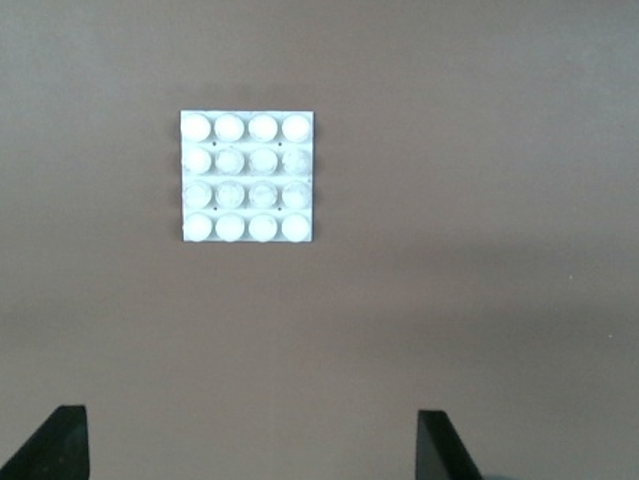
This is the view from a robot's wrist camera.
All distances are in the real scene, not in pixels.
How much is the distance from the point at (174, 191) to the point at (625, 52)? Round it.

about 18 inches

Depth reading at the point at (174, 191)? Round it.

about 22 inches

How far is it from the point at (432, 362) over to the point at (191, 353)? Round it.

about 10 inches

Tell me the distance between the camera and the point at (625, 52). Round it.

about 21 inches

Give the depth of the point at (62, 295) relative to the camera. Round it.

about 22 inches

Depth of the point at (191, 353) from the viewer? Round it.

about 23 inches

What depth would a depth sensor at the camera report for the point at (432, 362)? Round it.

about 23 inches

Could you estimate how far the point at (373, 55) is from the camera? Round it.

about 21 inches

